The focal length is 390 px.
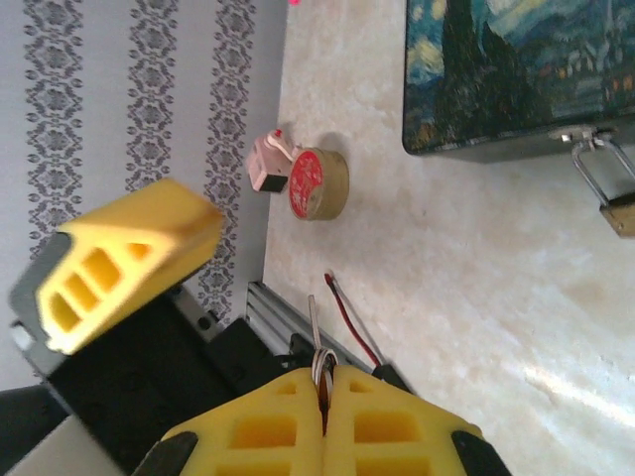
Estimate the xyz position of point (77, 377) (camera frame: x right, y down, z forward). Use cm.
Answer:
(-8.1, 4.5, 13.0)

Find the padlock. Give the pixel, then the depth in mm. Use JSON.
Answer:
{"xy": [622, 212], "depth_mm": 227}

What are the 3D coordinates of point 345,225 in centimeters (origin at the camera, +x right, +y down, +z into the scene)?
(3.7, -2.2, 51.2)

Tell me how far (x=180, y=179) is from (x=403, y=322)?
48.0 cm

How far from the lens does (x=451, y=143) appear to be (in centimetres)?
25.9

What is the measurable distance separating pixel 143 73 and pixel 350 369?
68.9 centimetres

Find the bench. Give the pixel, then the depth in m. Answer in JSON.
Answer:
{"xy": [476, 298], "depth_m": 0.341}

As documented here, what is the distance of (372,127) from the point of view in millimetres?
466

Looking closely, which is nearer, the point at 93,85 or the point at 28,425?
the point at 28,425

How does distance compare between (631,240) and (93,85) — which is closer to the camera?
(631,240)

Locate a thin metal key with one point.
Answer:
(316, 342)

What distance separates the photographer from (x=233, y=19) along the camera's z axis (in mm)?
683

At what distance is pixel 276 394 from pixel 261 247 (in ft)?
2.419

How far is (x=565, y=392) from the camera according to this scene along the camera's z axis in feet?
0.908

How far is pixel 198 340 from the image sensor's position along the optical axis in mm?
160

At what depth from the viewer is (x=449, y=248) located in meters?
0.367

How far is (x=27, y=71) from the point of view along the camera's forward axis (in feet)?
1.835

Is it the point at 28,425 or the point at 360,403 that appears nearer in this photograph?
the point at 360,403

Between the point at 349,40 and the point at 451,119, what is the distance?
30.8 centimetres

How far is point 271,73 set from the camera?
29.00 inches

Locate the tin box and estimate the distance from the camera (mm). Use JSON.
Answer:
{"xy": [516, 69], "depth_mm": 219}
